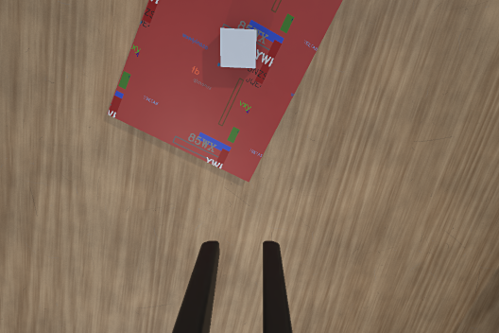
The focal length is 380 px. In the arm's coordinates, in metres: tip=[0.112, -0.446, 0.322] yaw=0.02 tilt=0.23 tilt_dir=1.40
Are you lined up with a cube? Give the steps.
Cube: pixel (238, 47)
Spot straight below the gripper: (243, 125)
Error right in the picture ~ -0.004 m
Error up in the picture ~ 0.066 m
Picture right, in the arm's axes = (cos(yaw), sin(yaw)) = (cos(0.02), sin(0.02)) = (1.000, 0.020)
Picture up, in the arm's axes = (-sin(yaw), cos(yaw)) = (-0.020, 1.000)
Move = error right * picture right + error up * picture up = -0.004 * (1.000, 0.020) + 0.066 * (-0.020, 1.000) = (-0.005, 0.066) m
New position = tip + move = (0.112, -0.446) + (-0.005, 0.066) = (0.107, -0.380) m
Distance to move = sqrt((-0.005)**2 + 0.066**2) = 0.066 m
Lined up (within 0.02 m)? 0.066 >= 0.02, so no
